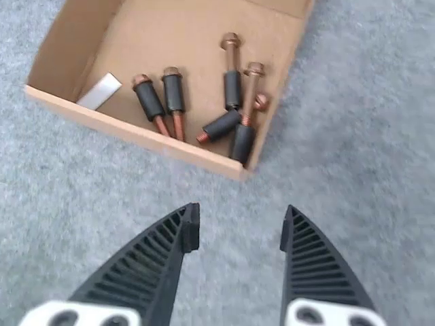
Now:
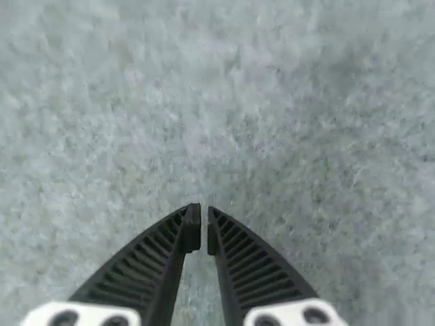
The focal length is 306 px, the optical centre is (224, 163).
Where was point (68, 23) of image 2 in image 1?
[216, 262]
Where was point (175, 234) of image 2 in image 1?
on the gripper
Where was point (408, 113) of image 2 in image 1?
out of view
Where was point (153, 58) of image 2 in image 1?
[263, 298]
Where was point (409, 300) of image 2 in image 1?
out of view
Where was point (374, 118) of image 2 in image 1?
out of view
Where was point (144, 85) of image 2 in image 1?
[255, 315]
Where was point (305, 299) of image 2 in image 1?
on the gripper
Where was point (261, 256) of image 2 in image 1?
on the gripper
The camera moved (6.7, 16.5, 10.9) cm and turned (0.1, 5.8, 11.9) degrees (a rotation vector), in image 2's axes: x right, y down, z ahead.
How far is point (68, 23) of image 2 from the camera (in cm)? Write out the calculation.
Same point in image 1: (216, 262)
Lens distortion: small
With the camera's turn undone = (216, 262) rotated by (-0.1, -5.8, -11.9) degrees = (206, 266)
Disparity in y = 266 - 23 = 243 px
Pixels from centre = 266 - 163 = 103 px
Depth = (focal length * move down - pixels from centre * move ahead) / disparity = (306 * 16.5 - 103 * 10.9) / 243 = (5049 - 1122.7) / 243 = 3926.3 / 243 = 16.2 cm
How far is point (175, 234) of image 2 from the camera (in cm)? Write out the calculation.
Same point in image 1: it moves with the camera, so can't triangulate
Depth by eye ≈ 11.2 cm
